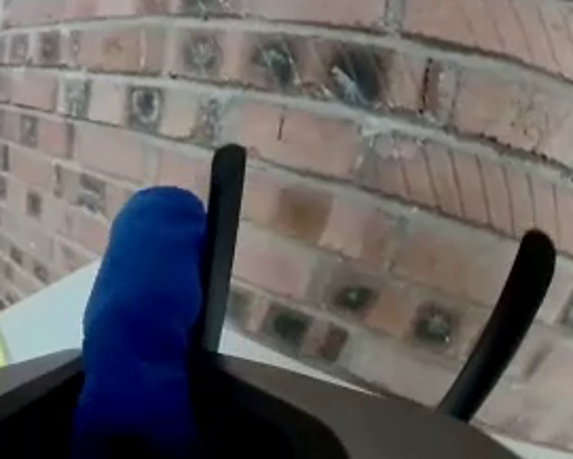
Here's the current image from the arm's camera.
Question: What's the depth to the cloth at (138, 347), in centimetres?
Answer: The camera is 6.1 centimetres from the cloth at (138, 347).

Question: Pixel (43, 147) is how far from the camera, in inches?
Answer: I'd say 13.5 inches.

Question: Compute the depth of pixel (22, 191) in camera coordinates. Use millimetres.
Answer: About 379 millimetres.

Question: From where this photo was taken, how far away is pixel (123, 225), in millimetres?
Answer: 83 millimetres or so.

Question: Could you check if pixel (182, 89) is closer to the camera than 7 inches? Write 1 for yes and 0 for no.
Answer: 0

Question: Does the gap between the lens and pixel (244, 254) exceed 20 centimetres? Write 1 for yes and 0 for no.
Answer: 1

